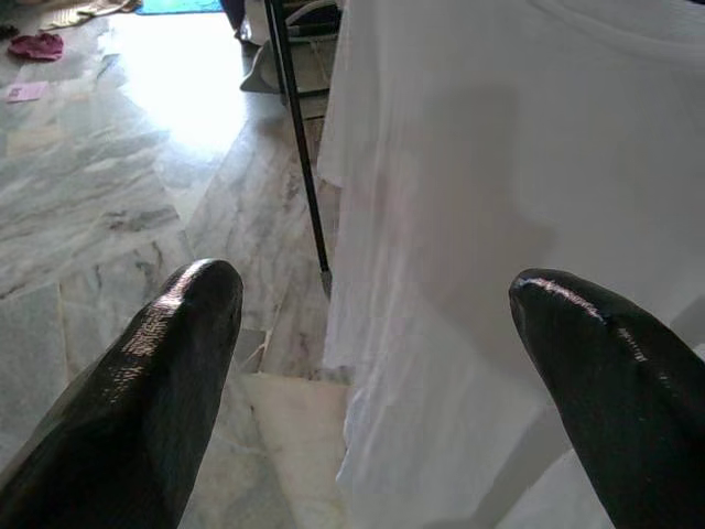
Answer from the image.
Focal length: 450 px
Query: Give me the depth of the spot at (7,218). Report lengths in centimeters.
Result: Approximately 119.2 centimetres.
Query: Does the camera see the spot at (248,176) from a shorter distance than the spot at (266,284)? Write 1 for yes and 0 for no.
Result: 0
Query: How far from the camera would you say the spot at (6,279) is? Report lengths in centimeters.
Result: Approximately 106.0 centimetres.
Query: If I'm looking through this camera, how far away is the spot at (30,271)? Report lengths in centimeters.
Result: Approximately 107.2 centimetres.
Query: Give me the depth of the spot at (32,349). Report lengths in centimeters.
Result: Approximately 93.6 centimetres.
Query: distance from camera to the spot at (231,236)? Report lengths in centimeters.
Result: Approximately 111.9 centimetres.
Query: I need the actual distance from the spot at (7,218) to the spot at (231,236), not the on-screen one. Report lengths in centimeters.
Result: Approximately 62.5 centimetres.
